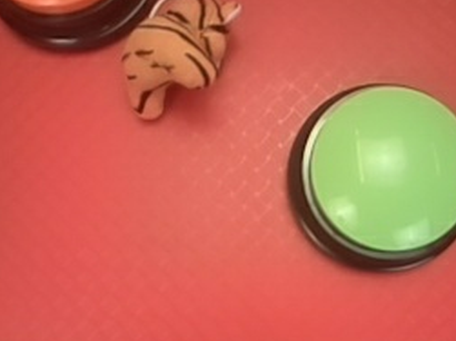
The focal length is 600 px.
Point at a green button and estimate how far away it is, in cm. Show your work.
Location: (387, 169)
Edge pixels: (342, 233), (440, 102)
Span in pixels = √((440 - 342)² + (233 - 102)²) = 164 px
True span ≈ 7.0 cm
Depth = focal length × true span / span in pixels = 600 × 7.0 / 164 = 25.6 cm
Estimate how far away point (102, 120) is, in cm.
28.4
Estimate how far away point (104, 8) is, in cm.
26.4
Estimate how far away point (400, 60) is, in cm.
28.6
